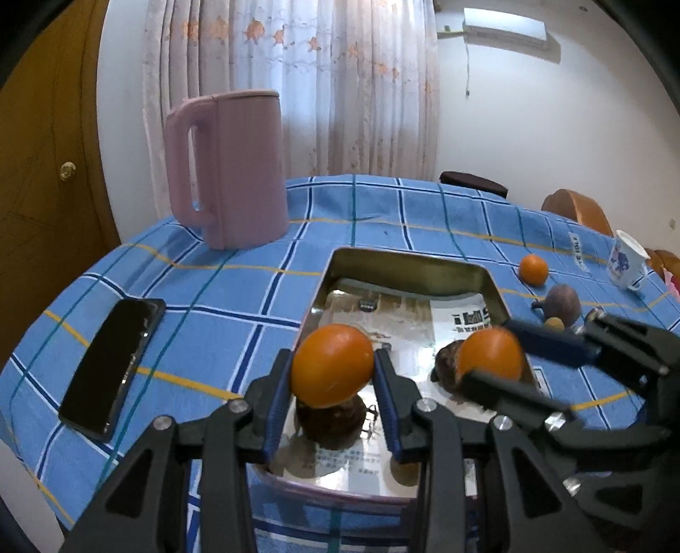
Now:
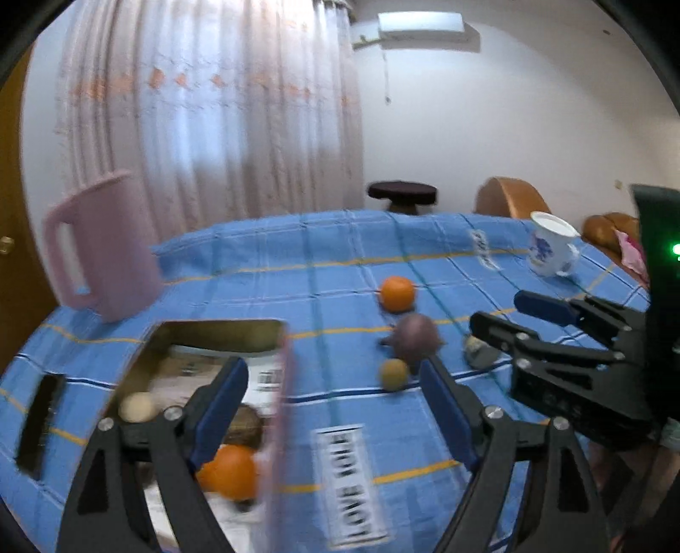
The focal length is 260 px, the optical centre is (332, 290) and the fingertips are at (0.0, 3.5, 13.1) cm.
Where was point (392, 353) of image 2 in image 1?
[543, 315]
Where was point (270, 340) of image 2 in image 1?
[458, 285]
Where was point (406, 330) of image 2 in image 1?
[564, 295]
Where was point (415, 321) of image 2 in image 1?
[570, 290]
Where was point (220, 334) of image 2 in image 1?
[398, 273]
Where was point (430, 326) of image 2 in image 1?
[577, 298]
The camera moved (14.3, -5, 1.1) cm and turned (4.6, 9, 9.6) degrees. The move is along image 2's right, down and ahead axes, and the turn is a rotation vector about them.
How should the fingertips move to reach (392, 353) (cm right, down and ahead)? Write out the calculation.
Match in image 1: (543, 315)
Lens distortion: too large to triangulate
Depth by eye: about 22.4 cm
Right of the camera: about 5.4 cm
Down from the camera: about 5.6 cm
Offset = (right, down, depth) - fingertips = (5.4, 5.6, 22.4) - (0.0, 3.5, 13.1) = (5.4, 2.1, 9.3) cm
Between the fingers? no
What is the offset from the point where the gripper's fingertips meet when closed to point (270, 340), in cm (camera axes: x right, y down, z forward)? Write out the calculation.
Match in image 1: (458, 285)
Lens distortion: too large to triangulate
Depth by eye: about 23.9 cm
Right of the camera: about -5.9 cm
Down from the camera: about 4.7 cm
Offset = (right, down, depth) - fingertips = (-5.9, 4.7, 23.9) - (0.0, 3.5, 13.1) = (-5.9, 1.2, 10.8) cm
Between the fingers? no
